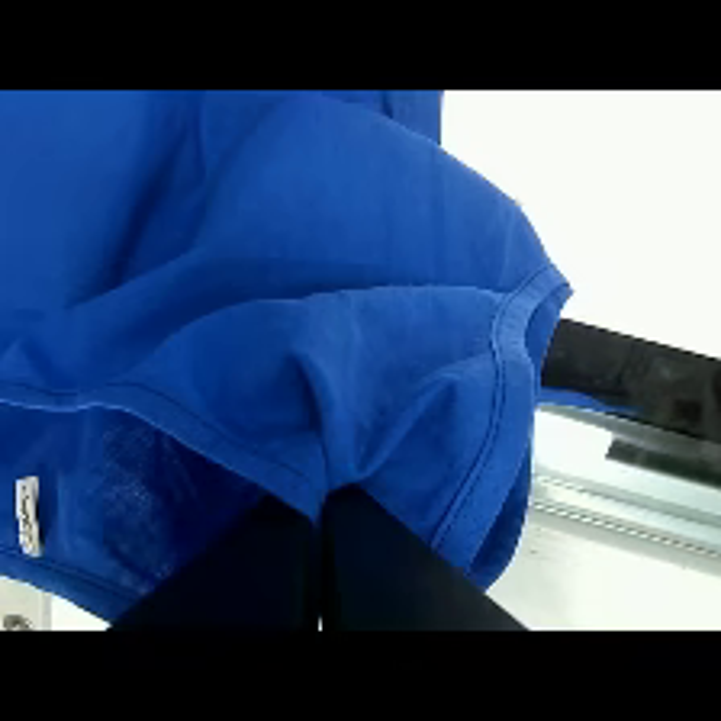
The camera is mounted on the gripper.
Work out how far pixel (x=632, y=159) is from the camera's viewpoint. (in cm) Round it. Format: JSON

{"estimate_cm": 29}

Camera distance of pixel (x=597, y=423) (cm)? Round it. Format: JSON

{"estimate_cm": 35}

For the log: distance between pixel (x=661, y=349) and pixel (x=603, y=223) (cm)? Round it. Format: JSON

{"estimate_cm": 7}

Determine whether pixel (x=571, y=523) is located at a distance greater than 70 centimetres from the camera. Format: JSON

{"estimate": false}

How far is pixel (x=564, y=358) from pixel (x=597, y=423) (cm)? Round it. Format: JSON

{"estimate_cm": 4}

